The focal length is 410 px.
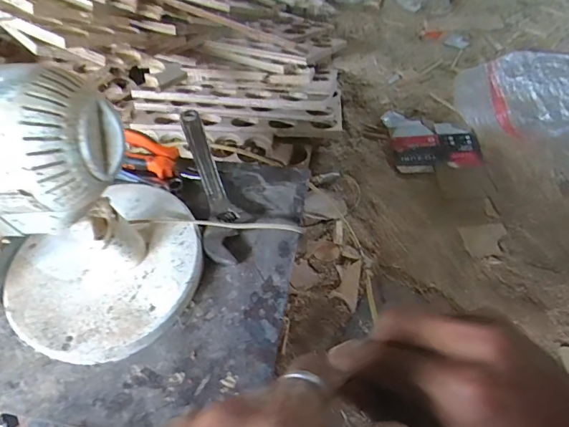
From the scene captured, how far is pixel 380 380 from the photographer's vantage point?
0.653ft

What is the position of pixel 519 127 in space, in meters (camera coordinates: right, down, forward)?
(0.546, -0.201, 0.942)

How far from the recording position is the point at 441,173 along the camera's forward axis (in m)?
0.964

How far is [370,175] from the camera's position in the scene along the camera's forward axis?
96.0 centimetres

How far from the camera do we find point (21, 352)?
0.396 meters

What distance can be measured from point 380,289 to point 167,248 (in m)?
0.462

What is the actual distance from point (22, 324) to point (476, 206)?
84.3 centimetres

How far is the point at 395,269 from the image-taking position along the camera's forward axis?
797 millimetres

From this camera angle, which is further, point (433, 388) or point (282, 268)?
point (282, 268)

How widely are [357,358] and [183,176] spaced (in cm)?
36.3

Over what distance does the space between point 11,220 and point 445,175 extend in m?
0.888

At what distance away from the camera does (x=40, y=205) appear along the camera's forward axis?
241mm

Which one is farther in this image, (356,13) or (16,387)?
(356,13)

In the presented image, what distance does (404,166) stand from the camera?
0.984 metres

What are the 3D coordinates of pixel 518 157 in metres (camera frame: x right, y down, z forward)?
(0.557, -0.134, 0.965)

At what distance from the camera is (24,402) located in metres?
0.371

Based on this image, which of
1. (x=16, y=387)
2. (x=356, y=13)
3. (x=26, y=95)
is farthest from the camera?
(x=356, y=13)

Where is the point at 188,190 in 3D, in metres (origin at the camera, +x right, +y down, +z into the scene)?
(-0.122, -0.028, 0.511)

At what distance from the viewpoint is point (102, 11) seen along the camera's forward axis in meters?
0.948

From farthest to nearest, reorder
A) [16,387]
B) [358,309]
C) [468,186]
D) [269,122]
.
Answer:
[269,122]
[468,186]
[358,309]
[16,387]

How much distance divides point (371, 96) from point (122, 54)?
655 mm

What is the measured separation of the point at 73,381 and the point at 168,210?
193 mm

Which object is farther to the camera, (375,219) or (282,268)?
(375,219)
